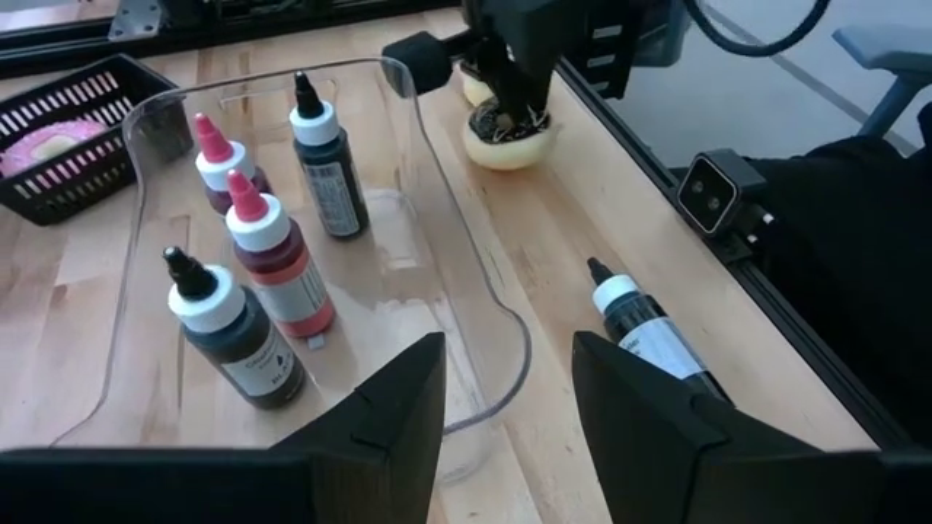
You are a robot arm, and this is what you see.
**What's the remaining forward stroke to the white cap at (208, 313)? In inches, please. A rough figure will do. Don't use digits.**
three inches

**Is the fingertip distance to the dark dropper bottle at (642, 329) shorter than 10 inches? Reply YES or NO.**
YES

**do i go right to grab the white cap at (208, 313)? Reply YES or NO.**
NO

